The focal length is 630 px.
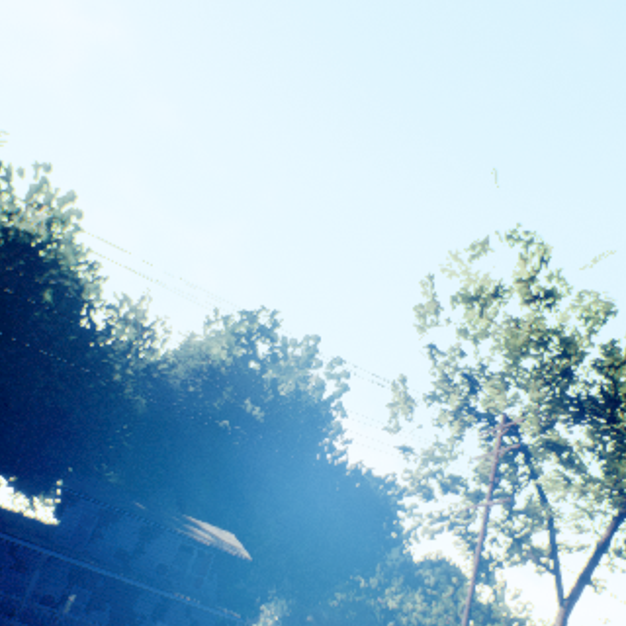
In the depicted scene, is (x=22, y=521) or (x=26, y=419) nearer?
(x=22, y=521)

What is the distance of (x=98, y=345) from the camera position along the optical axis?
4355 cm

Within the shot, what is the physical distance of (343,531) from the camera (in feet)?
192

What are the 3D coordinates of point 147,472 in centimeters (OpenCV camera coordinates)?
(-1648, 1630, 6043)

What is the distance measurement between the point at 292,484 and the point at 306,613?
79.7ft

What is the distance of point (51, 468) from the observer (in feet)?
159

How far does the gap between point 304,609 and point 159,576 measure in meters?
45.6

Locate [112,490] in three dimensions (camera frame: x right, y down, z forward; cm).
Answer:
(-1263, 1138, 3796)

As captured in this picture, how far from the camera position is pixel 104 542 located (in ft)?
109

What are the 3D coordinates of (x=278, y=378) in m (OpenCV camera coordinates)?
(-3.33, 6.91, 60.61)

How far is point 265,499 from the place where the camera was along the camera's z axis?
56.7 meters

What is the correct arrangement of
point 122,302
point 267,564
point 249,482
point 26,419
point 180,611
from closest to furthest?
point 180,611 < point 26,419 < point 249,482 < point 267,564 < point 122,302

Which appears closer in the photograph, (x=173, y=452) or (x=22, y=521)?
(x=22, y=521)

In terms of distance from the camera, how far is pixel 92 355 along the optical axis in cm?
4761

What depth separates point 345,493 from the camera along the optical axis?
59.1 meters

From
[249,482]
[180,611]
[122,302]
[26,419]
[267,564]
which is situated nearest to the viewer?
[180,611]

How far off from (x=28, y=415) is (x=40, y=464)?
18.5ft

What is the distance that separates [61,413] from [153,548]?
48.7ft

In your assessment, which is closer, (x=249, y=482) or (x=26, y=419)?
(x=26, y=419)

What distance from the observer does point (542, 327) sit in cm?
2462

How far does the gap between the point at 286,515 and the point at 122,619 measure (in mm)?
33012

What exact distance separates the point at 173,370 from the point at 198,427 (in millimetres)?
10822

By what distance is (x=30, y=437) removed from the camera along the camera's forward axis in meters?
48.5
